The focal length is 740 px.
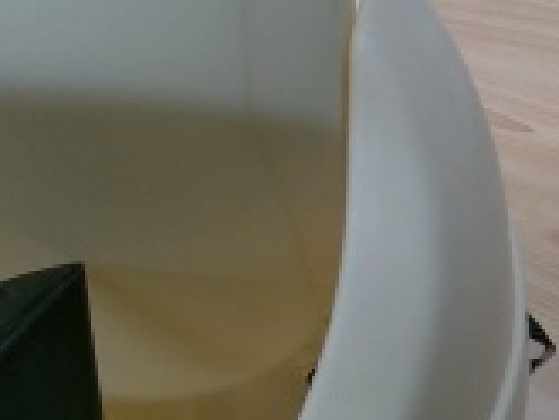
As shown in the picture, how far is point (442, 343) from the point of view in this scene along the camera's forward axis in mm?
73

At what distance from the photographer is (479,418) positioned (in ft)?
0.28

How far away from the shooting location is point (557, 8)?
0.38m

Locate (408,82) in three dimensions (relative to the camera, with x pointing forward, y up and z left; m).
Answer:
(0.078, 0.014, -0.014)

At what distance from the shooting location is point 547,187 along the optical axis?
0.29m

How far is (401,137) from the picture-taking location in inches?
2.91

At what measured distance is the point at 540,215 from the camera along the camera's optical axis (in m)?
0.28

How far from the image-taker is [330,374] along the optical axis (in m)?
0.07

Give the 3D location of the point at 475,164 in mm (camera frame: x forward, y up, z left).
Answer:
(85, 5, -23)

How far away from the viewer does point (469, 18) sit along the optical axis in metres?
0.39

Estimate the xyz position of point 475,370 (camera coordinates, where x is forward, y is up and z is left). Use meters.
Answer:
(0.081, -0.018, -0.022)

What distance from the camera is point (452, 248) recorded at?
7.5 centimetres
